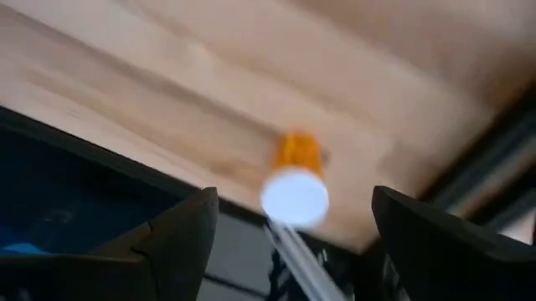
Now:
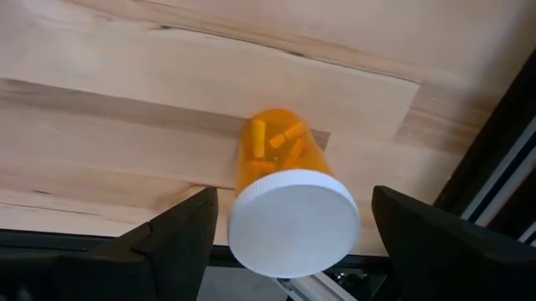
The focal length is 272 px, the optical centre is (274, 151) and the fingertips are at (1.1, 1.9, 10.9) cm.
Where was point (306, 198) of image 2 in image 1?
[305, 186]
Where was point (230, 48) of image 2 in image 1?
[285, 90]
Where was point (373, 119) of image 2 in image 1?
[361, 153]
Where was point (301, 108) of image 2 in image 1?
[317, 134]
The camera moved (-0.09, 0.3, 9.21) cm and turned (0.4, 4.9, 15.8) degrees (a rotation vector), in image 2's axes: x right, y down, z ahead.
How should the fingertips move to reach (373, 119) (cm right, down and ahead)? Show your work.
Match in image 1: (361, 153)
Lens distortion: small
Without the rotation = (361, 153) rotated by (-0.4, -4.9, -15.8) degrees = (334, 135)
Shift in x = 334 - 373 = -39 px
Pixels from centre = 334 - 274 = 60 px
Depth = (focal length × move right - pixels from centre × move ahead) / shift = (272 × (-0.09) - 60 × 9.21) / (-39) = (-24.48 - 552.6) / (-39) = -577.08 / (-39) = 14.8 cm
Right of the camera = (x - centre x) × depth / focal length = (373 - 274) × 14.8 / 272 = 5.4 cm
Down from the camera = (y - centre y) × depth / focal length = (119 - 151) × 14.8 / 272 = -1.7 cm
Offset = (right, down, depth) - fingertips = (5.4, -1.7, 14.8) - (1.1, 1.9, 10.9) = (4.3, -3.6, 3.9) cm
Would the fingertips close on that exact spot? no
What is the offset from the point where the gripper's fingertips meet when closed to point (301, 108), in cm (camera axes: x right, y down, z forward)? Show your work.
Match in image 1: (317, 134)
Lens distortion: small
Without the rotation = (317, 134) rotated by (-0.4, -4.9, -15.8) degrees = (288, 128)
Shift in y = 128 - 108 = 20 px
Pixels from centre = 128 - 151 = -23 px
Depth = (focal length × move down - pixels from centre × move ahead) / shift = (272 × 0.3 - (-23) × 9.21) / 20 = (81.6 - (-211.83)) / 20 = 293.43 / 20 = 14.7 cm
Right of the camera = (x - centre x) × depth / focal length = (301 - 274) × 14.7 / 272 = 1.5 cm
Down from the camera = (y - centre y) × depth / focal length = (108 - 151) × 14.7 / 272 = -2.3 cm
Offset = (right, down, depth) - fingertips = (1.5, -2.3, 14.7) - (1.1, 1.9, 10.9) = (0.4, -4.2, 3.8) cm
Would the fingertips close on that exact spot? no
